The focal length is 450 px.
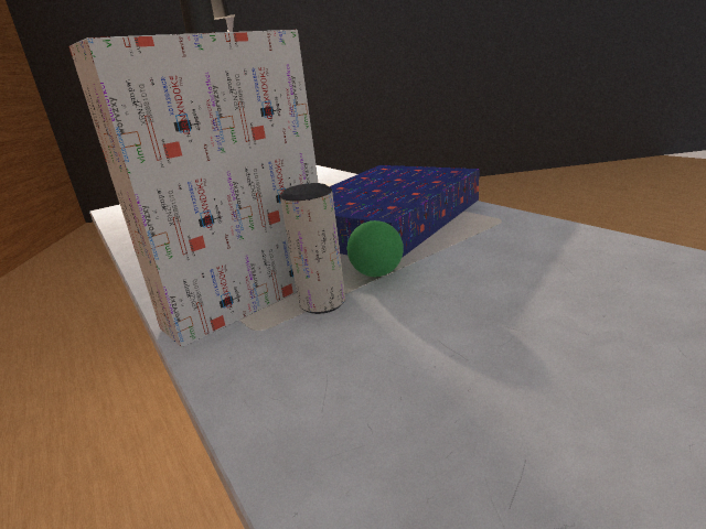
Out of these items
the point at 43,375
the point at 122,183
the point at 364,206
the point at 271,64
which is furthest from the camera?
the point at 43,375

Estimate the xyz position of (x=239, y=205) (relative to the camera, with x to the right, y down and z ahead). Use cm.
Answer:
(-11.7, -6.1, 46.3)

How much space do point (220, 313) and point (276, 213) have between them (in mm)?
124

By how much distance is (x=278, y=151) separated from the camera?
48.0 centimetres

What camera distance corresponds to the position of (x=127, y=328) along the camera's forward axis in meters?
2.254

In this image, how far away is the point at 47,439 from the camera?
5.179 ft

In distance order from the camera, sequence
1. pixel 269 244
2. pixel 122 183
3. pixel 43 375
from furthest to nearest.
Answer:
1. pixel 43 375
2. pixel 269 244
3. pixel 122 183

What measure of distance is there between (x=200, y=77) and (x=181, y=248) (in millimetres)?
158

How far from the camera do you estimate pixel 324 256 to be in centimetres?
46.2

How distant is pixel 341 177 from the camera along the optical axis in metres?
1.091

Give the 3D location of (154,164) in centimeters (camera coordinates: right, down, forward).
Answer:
(-17.5, -8.8, 39.7)

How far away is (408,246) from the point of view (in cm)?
61.6

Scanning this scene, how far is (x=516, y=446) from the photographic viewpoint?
30.0 centimetres

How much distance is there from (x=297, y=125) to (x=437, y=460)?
0.360 meters

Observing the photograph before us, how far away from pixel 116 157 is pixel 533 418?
0.399 m

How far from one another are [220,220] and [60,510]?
4.397 feet

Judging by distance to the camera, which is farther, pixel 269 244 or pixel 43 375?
pixel 43 375

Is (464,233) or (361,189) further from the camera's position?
(361,189)

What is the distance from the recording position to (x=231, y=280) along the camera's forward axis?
477mm

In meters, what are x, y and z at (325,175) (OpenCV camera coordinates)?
(-0.068, -0.224, 1.132)

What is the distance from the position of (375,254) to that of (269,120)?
186 millimetres

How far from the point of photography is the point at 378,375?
1.261 feet

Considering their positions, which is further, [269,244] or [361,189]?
[361,189]
